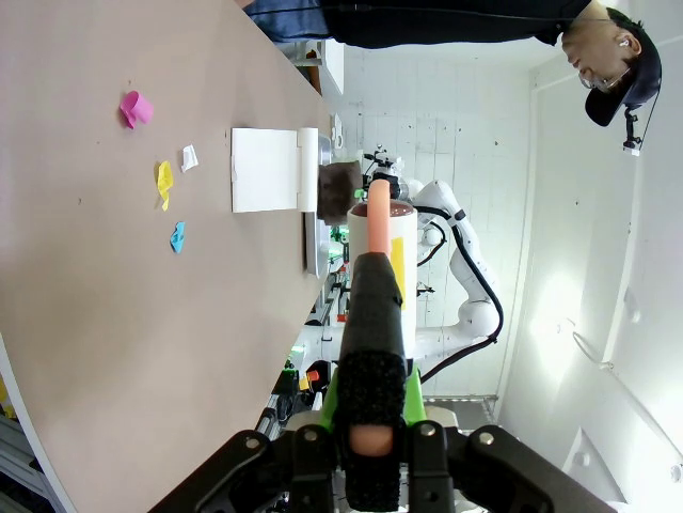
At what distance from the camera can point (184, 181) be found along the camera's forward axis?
1.073ft

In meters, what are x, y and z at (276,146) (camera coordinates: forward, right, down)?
(0.457, -0.090, -0.163)

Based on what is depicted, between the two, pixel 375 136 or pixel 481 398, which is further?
pixel 481 398

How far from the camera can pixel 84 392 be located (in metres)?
0.198

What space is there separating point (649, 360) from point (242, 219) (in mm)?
2345

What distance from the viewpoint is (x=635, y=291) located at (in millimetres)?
1937

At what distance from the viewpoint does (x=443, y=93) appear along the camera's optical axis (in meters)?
3.565

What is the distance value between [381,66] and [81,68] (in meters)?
4.011

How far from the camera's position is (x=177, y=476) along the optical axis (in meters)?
0.311

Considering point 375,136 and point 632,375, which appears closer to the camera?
point 632,375

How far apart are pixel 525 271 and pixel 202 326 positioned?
13.317ft

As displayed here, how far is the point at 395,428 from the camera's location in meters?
0.103

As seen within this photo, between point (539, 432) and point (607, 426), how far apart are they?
3.939 feet

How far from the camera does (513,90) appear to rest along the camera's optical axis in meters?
3.405

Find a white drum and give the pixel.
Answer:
(384,230)

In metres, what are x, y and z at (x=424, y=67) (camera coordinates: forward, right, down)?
(3.507, 0.766, -2.144)

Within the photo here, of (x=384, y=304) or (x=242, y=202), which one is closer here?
(x=384, y=304)

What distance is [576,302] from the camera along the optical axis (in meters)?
2.713
